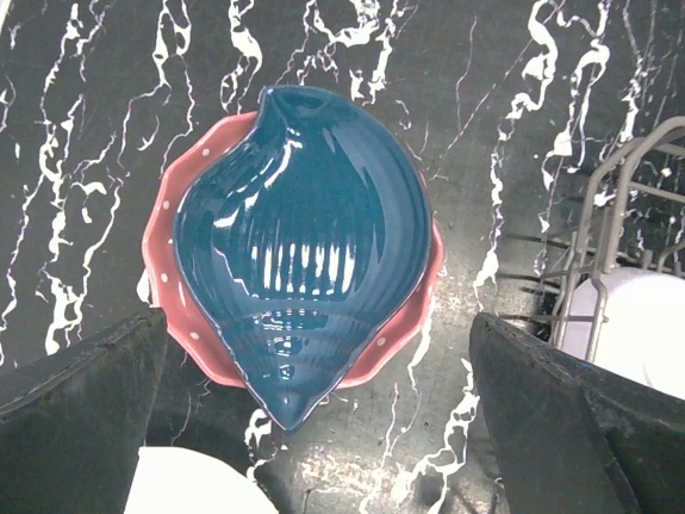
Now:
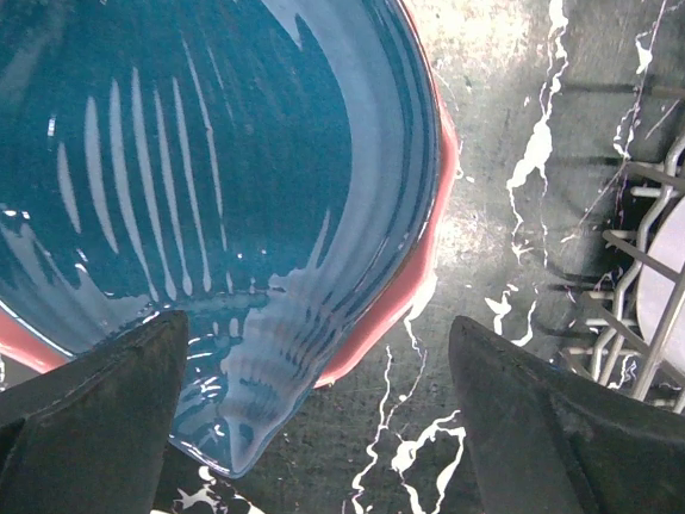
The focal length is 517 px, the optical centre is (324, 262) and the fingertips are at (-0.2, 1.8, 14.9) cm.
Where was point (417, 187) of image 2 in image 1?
[418, 260]
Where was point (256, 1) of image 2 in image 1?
[348, 162]
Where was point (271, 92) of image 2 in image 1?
[348, 206]
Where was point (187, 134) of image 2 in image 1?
[305, 220]
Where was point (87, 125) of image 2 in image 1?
[259, 209]
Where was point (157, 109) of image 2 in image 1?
[293, 206]
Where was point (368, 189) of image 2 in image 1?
[394, 255]
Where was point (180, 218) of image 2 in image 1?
[295, 259]
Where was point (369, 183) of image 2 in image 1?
[395, 252]
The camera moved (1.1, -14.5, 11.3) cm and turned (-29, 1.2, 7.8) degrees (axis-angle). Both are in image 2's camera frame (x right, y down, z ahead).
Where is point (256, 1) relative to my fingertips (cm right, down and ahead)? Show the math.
In image 1: (348, 162)
Lens distortion: small
Corrected for the turn = (348, 162) rotated by (29, -1.2, -7.8) degrees = (303, -172)
Parallax in y = -172 - 1 = -173 px
Pixels from centre = -172 - 262 = -434 px
Depth = (focal length · move down - pixels from centre · move ahead) / parallax = (517 · (-14.5) - (-434) · 11.3) / (-173) = (-7496.5 - (-4904.2)) / (-173) = -2592.3 / (-173) = 15.0 cm
Right of the camera = (x - centre x) · depth / focal length = (256 - 324) · 15.0 / 517 = -2.0 cm
Down from the camera = (y - centre y) · depth / focal length = (1 - 262) · 15.0 / 517 = -7.6 cm
From the fingertips = (right, down, depth) - fingertips = (-2.0, -7.6, 15.0) - (-0.2, 1.8, 14.9) = (-1.8, -9.4, 0.1) cm
Is that point where the fingertips would close? no
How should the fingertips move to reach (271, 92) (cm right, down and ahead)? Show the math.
In image 1: (348, 206)
Lens distortion: small
Corrected for the turn = (348, 206) rotated by (29, -1.2, -7.8) degrees = (311, -104)
Parallax in y = -104 - 92 = -196 px
Pixels from centre = -104 - 262 = -366 px
Depth = (focal length · move down - pixels from centre · move ahead) / parallax = (517 · (-14.5) - (-366) · 11.3) / (-196) = (-7496.5 - (-4135.8)) / (-196) = -3360.7 / (-196) = 17.1 cm
Right of the camera = (x - centre x) · depth / focal length = (271 - 324) · 17.1 / 517 = -1.8 cm
Down from the camera = (y - centre y) · depth / focal length = (92 - 262) · 17.1 / 517 = -5.6 cm
From the fingertips = (right, down, depth) - fingertips = (-1.8, -5.6, 17.1) - (-0.2, 1.8, 14.9) = (-1.6, -7.4, 2.2) cm
Is that point where the fingertips would close? no
